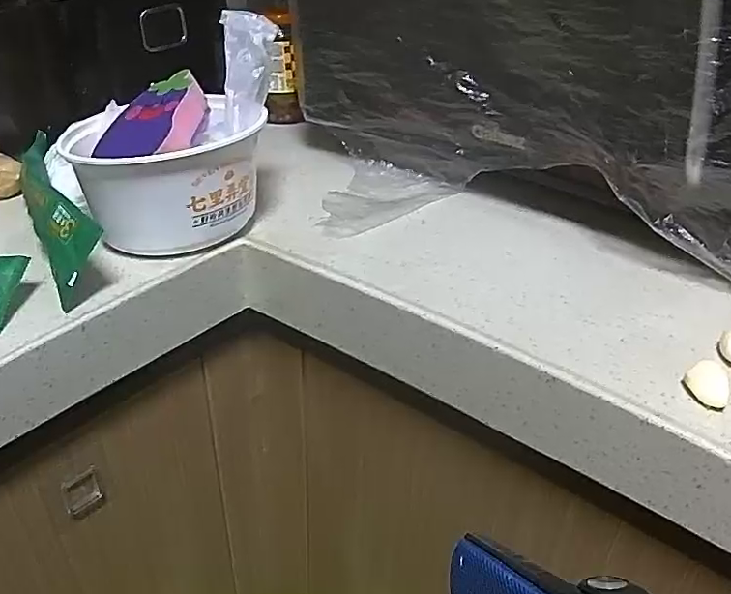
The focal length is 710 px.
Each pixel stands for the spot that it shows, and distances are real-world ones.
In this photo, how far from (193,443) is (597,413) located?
1.013ft

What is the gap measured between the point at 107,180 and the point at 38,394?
143 mm

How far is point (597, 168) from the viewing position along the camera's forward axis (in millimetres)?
460

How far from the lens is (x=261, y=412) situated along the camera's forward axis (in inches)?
21.83

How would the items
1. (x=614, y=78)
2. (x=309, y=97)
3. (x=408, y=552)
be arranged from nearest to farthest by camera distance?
(x=614, y=78), (x=408, y=552), (x=309, y=97)

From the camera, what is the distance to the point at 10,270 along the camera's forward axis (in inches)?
16.26

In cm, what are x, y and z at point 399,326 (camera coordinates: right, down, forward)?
(2.0, 1.7, 42.3)

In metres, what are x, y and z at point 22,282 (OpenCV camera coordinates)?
(-0.230, -0.013, 0.448)

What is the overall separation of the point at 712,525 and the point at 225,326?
35.0 cm

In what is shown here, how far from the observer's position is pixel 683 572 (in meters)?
0.359

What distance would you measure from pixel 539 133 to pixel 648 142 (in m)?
0.085

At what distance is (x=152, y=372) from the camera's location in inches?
18.69

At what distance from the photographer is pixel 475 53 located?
1.612 ft

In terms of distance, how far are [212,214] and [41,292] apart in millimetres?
124

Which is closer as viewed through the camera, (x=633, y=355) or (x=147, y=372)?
(x=633, y=355)

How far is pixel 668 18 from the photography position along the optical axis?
0.380 meters

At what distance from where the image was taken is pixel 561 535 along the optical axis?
1.352 feet

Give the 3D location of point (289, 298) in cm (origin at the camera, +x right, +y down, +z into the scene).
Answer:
(-5.0, 0.1, 47.6)

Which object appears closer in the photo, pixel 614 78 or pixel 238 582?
pixel 614 78

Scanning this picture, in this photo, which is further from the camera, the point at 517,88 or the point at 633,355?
the point at 517,88

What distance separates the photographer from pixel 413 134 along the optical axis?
56.0cm

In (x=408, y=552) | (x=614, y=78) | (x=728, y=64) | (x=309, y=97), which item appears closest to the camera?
(x=728, y=64)

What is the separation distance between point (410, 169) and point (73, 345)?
11.97 inches
